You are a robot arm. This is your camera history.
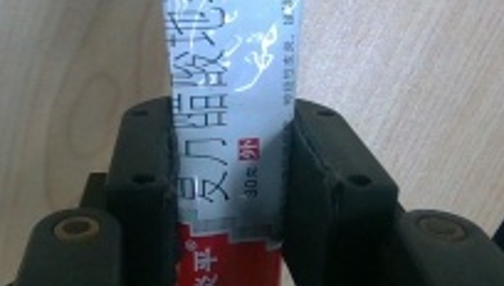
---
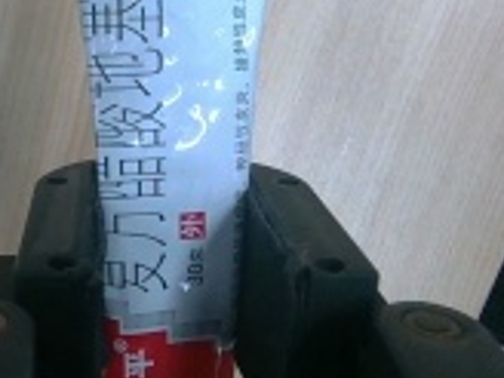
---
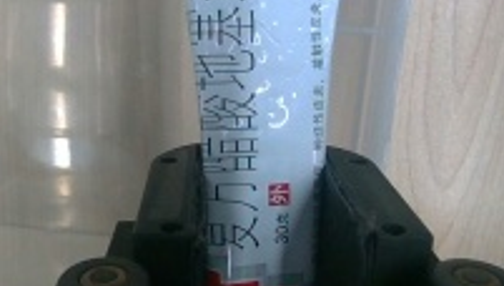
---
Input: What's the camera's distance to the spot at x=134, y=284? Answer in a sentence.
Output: Its depth is about 70 millimeters.
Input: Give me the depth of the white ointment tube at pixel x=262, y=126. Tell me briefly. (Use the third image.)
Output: Looks like 89 millimeters.
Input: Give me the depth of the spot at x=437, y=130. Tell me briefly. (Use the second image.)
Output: 223 millimeters from the camera.
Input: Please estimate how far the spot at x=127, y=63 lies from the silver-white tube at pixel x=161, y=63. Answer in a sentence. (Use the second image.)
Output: That's roughly 4 millimeters.
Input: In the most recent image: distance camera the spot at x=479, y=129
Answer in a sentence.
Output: The depth is 220 millimeters.
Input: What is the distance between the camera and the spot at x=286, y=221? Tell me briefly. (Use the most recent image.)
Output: 94 millimeters or so.
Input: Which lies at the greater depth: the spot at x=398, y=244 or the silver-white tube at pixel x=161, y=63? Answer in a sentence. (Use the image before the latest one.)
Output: It would be the spot at x=398, y=244.
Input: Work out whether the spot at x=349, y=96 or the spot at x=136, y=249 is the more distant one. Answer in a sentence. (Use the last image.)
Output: The spot at x=349, y=96, it's more distant.
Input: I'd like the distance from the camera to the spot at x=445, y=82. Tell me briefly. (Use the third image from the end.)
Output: 154 millimeters.
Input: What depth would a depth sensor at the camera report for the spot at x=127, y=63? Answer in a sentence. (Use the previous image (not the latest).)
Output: It's roughly 84 millimeters from the lens.
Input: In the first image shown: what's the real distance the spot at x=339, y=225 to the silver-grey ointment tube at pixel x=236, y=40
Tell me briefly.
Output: Estimated: 33 millimeters.
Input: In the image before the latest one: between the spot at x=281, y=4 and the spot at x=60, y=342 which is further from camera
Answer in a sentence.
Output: I think the spot at x=281, y=4.
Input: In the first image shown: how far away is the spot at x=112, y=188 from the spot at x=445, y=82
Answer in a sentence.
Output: I'd say 109 millimeters.
